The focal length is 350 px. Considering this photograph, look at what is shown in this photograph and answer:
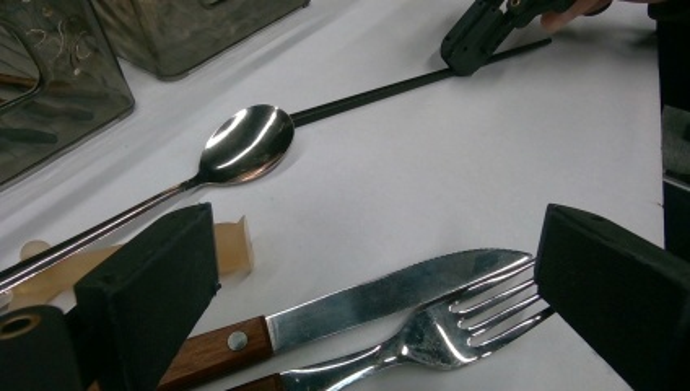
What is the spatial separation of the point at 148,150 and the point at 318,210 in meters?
0.090

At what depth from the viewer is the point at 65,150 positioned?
16.7 cm

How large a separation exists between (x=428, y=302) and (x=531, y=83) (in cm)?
18.6

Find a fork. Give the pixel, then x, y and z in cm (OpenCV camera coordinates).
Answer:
(423,338), at (2.7, 4.8, 12.0)

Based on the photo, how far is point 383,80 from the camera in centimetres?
22.8

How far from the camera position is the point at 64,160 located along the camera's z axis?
16.4cm

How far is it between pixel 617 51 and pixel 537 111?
0.131m

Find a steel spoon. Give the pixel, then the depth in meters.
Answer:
(246,147), 0.168 meters

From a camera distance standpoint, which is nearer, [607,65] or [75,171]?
[75,171]

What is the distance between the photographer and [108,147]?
0.172m

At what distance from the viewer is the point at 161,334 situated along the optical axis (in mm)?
67

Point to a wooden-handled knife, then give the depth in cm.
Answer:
(366,303), 12.6 cm

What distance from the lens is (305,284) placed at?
135 mm

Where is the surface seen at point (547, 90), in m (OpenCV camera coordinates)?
(0.136, -0.071, 0.236)

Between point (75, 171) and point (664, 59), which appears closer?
point (75, 171)

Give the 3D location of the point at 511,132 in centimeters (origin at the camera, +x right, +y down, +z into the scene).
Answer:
(9.7, -3.7, 20.4)

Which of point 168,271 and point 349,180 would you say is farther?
point 349,180

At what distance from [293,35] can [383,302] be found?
8.17 inches

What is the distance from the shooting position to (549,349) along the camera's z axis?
0.412ft

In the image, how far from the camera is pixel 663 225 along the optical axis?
168mm
